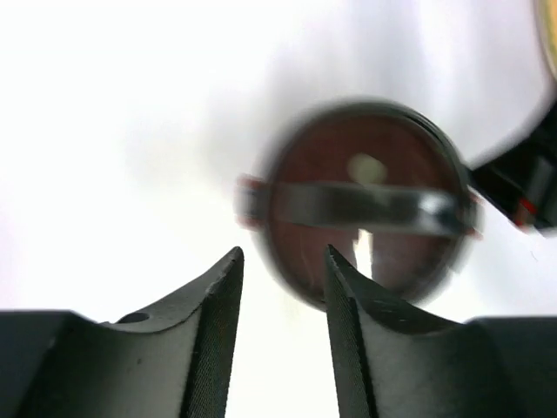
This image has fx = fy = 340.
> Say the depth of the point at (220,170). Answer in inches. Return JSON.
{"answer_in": 15.3}
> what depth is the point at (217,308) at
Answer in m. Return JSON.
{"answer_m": 0.097}
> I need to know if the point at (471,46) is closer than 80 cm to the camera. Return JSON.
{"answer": true}
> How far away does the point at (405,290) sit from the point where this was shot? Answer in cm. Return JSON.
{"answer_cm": 23.0}
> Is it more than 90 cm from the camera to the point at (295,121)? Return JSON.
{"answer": false}
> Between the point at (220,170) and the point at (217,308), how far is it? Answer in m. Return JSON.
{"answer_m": 0.307}
